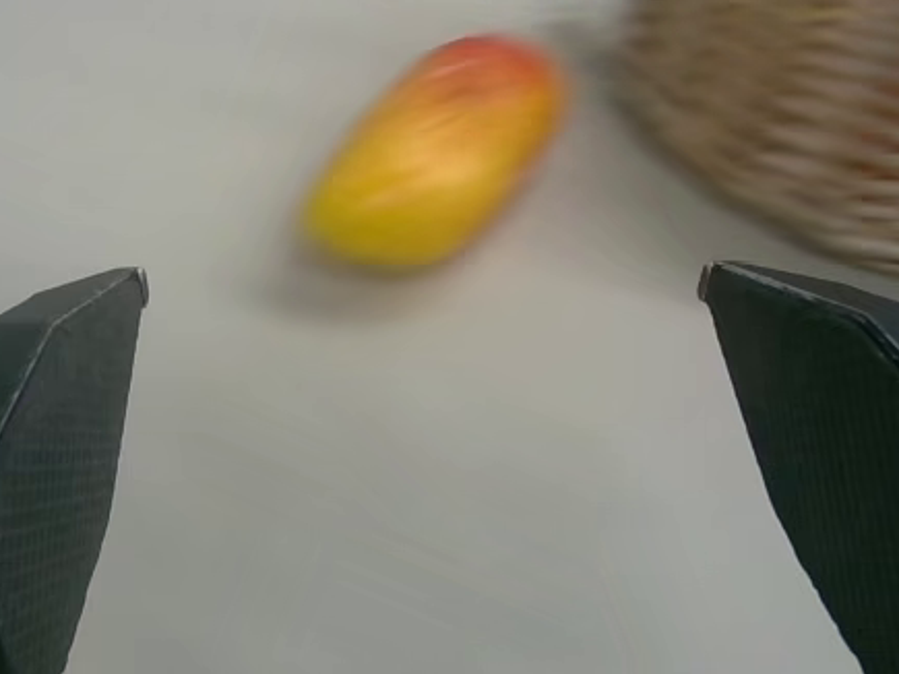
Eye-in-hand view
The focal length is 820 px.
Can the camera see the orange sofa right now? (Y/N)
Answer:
N
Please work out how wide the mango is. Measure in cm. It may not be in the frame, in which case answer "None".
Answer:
5 cm
